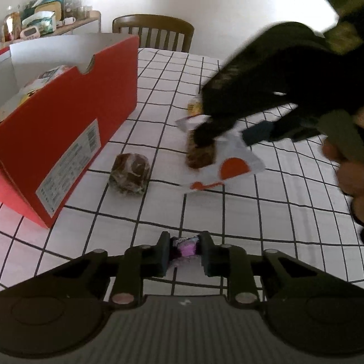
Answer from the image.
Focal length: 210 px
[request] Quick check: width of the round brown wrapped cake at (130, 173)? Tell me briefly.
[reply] Maybe 34 millimetres.
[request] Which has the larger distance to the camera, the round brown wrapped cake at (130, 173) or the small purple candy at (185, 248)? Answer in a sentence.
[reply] The round brown wrapped cake is farther.
